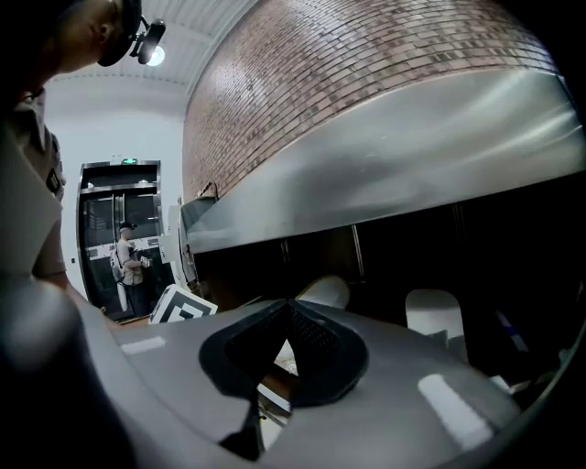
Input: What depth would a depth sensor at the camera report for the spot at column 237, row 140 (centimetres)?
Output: 102.5 cm.
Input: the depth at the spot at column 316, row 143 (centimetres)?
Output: 9.5 cm.
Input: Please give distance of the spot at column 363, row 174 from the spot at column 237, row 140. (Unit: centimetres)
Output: 131.4 cm.
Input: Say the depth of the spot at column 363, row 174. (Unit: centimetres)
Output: 7.9 cm.
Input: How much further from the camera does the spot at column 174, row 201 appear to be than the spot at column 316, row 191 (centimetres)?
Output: 248.4 cm.
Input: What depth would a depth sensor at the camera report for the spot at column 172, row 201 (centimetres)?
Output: 255.7 cm.
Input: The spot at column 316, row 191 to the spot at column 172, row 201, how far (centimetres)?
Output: 371.3 cm.
